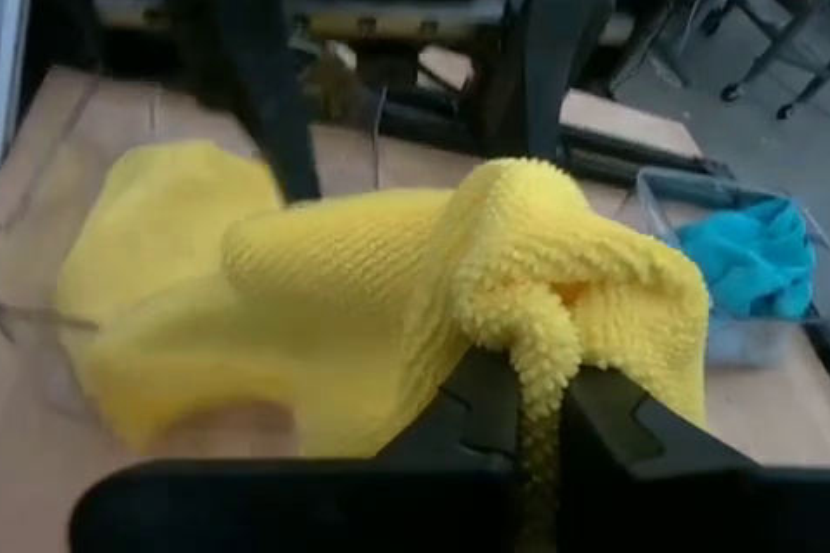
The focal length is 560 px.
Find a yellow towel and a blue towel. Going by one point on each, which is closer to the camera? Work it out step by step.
Yellow towel: at (312, 307), depth: about 10.6 cm
Blue towel: at (747, 247), depth: about 51.1 cm
Comparison: 10.6 < 51.1
Closer: yellow towel
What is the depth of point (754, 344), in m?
0.495
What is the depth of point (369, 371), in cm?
10.7
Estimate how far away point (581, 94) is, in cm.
73.6
